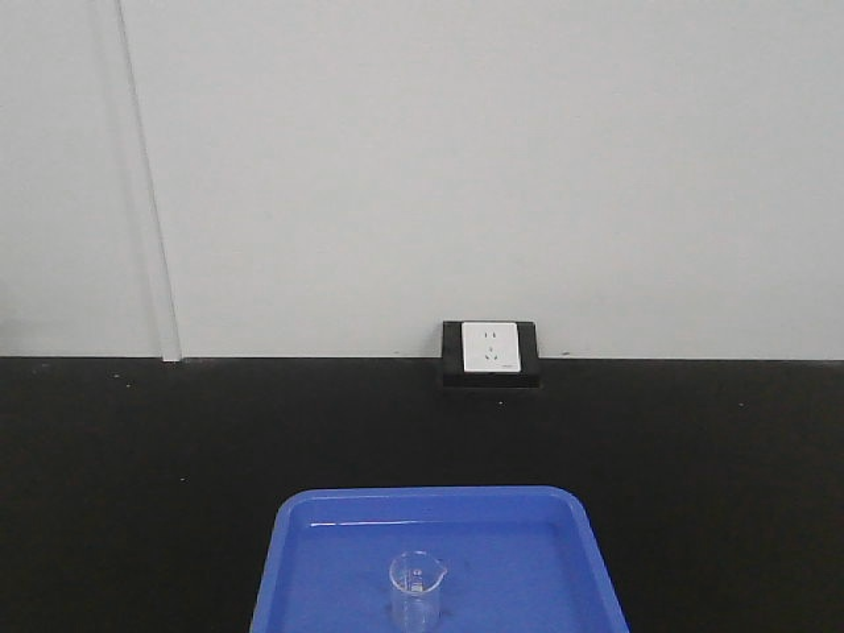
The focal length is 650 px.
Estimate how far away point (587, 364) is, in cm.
104.4
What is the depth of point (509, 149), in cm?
92.1
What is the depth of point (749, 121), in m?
0.904
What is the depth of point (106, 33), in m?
0.852
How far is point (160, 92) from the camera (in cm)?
89.3
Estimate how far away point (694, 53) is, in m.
0.872
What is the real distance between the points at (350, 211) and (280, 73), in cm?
21.1
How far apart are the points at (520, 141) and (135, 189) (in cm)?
56.1
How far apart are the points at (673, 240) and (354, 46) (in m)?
0.545
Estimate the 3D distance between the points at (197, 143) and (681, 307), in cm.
77.6
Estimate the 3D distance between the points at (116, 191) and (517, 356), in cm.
64.4
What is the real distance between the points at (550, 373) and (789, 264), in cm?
39.9
